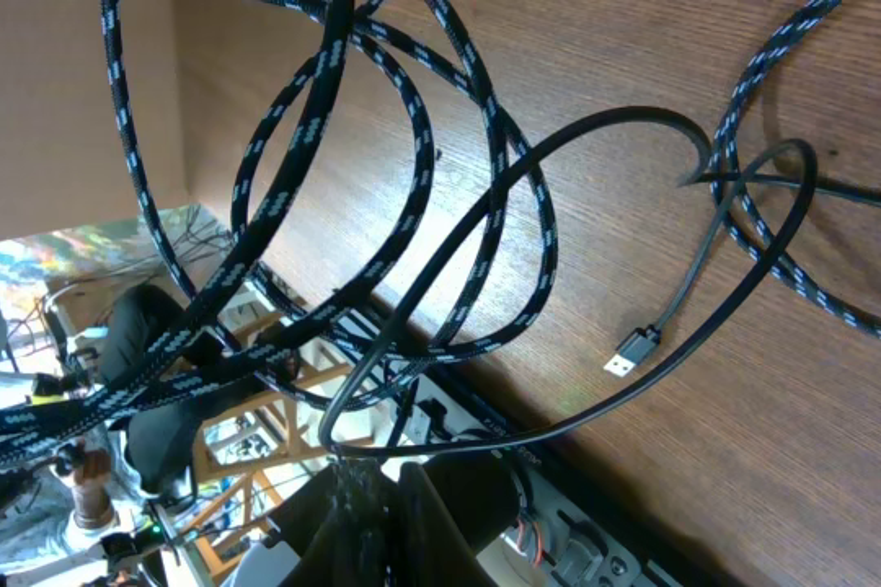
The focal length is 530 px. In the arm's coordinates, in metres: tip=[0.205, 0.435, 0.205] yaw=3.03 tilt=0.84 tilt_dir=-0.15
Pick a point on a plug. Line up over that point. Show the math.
Plug: at (638, 343)
Spot straight below the gripper: (757, 254)
Error right in the image ≈ -0.042 m
Error up in the image ≈ -0.061 m
Image right, in the arm's axes = (cos(yaw), sin(yaw)) = (cos(3.03), sin(3.03)) = (-0.994, 0.111)
Image up, in the arm's axes = (-sin(yaw), cos(yaw)) = (-0.111, -0.994)
Move = error right × image right + error up × image up = -0.042 × (-0.994, 0.111) + (-0.061) × (-0.111, -0.994) = (0.049, 0.056) m
New position = tip + move = (0.205, 0.435) + (0.049, 0.056) = (0.254, 0.491) m
Distance to move = √(0.049² + 0.056²) = 0.074 m
Already lined up (within 0.02 m)? 0.074 ≥ 0.02, so no
